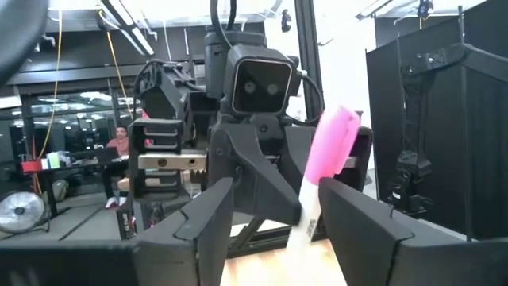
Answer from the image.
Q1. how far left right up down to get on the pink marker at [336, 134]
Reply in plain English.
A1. Aiming the tool tip at the pink marker at [336, 134] without moving forward requires 20mm to the right and 26mm up.

